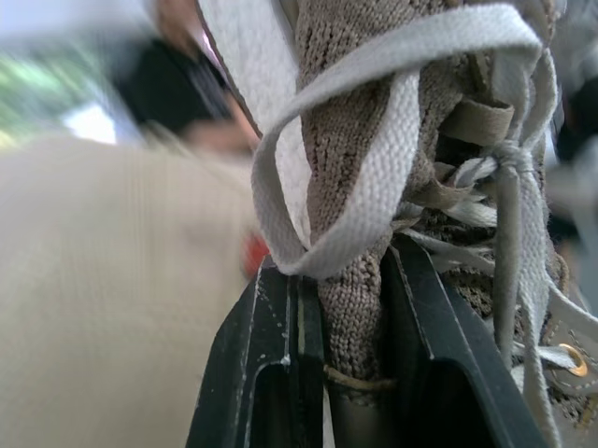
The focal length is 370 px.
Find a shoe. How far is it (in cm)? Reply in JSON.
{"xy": [424, 102], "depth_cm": 6.7}
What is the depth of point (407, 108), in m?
0.060
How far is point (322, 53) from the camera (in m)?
0.067
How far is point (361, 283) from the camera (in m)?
0.067
